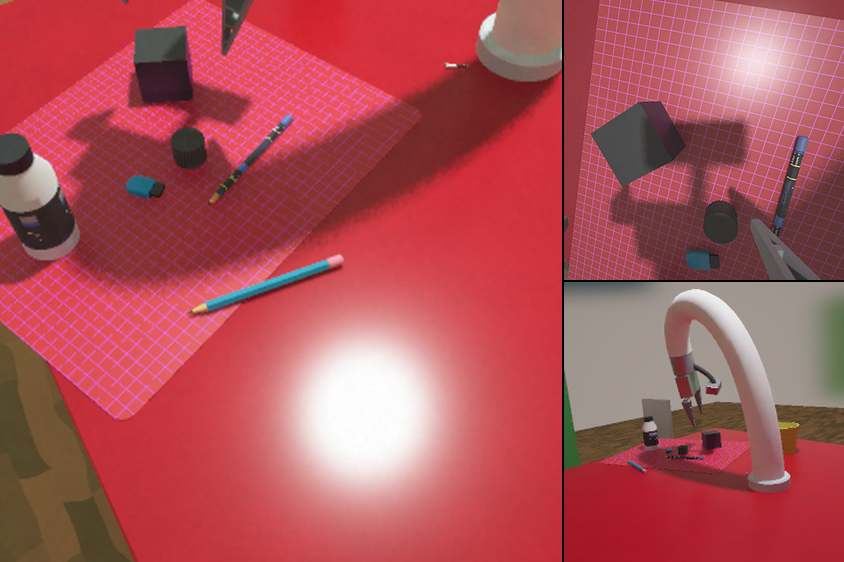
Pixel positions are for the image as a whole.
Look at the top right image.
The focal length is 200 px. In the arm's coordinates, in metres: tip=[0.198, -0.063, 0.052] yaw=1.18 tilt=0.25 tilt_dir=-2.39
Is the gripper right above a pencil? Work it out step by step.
Pencil: at (790, 184)
Spot straight below the gripper: (692, 164)
Gap right in the picture ≈ 0.084 m
Gap up in the picture ≈ -0.009 m
Picture right, in the arm's axes = (cos(yaw), sin(yaw)) = (cos(1.18), sin(1.18)) = (0.381, 0.925)
Picture up, in the arm's axes = (-sin(yaw), cos(yaw)) = (-0.925, 0.381)
Move = gap right · picture right + gap up · picture up = 0.084 · (0.381, 0.925) + (-0.009) · (-0.925, 0.381) = (0.040, 0.074) m
Target = tip + move = (0.198, -0.063) + (0.040, 0.074) = (0.238, 0.011) m
Distance to move = √(0.040² + 0.074²) = 0.084 m
Lined up (within 0.02 m)? 0.084 ≥ 0.02, so no
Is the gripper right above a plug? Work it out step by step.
Plug: at (702, 260)
Spot straight below the gripper: (692, 164)
Gap right in the picture ≈ 0.014 m
Gap up in the picture ≈ -0.097 m
Picture right, in the arm's axes = (cos(yaw), sin(yaw)) = (cos(1.18), sin(1.18)) = (0.381, 0.925)
Picture up, in the arm's axes = (-sin(yaw), cos(yaw)) = (-0.925, 0.381)
Move = gap right · picture right + gap up · picture up = 0.014 · (0.381, 0.925) + (-0.097) · (-0.925, 0.381) = (0.095, -0.024) m
Target = tip + move = (0.198, -0.063) + (0.095, -0.024) = (0.293, -0.087) m
Distance to move = √(0.095² + (-0.024)²) = 0.098 m
Lined up (within 0.02 m)? 0.098 ≥ 0.02, so no
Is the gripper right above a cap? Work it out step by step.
Cap: at (720, 222)
Spot straight below the gripper: (692, 164)
Gap right in the picture ≈ 0.030 m
Gap up in the picture ≈ -0.043 m
Picture right, in the arm's axes = (cos(yaw), sin(yaw)) = (cos(1.18), sin(1.18)) = (0.381, 0.925)
Picture up, in the arm's axes = (-sin(yaw), cos(yaw)) = (-0.925, 0.381)
Move = gap right · picture right + gap up · picture up = 0.030 · (0.381, 0.925) + (-0.043) · (-0.925, 0.381) = (0.051, 0.011) m
Target = tip + move = (0.198, -0.063) + (0.051, 0.011) = (0.249, -0.052) m
Distance to move = √(0.051² + 0.011²) = 0.052 m
Lined up (within 0.02 m)? 0.052 ≥ 0.02, so no
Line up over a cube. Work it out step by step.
Cube: at (639, 141)
Spot straight below the gripper: (692, 164)
Gap right in the picture ≈ -0.033 m
Gap up in the picture ≈ 0.030 m
Picture right, in the arm's axes = (cos(yaw), sin(yaw)) = (cos(1.18), sin(1.18)) = (0.381, 0.925)
Picture up, in the arm's axes = (-sin(yaw), cos(yaw)) = (-0.925, 0.381)
Move = gap right · picture right + gap up · picture up = -0.033 · (0.381, 0.925) + 0.030 · (-0.925, 0.381) = (-0.040, -0.019) m
Target = tip + move = (0.198, -0.063) + (-0.040, -0.019) = (0.158, -0.082) m
Distance to move = √((-0.040)² + (-0.019)²) = 0.044 m
Already lined up (within 0.02 m)? 0.044 ≥ 0.02, so no
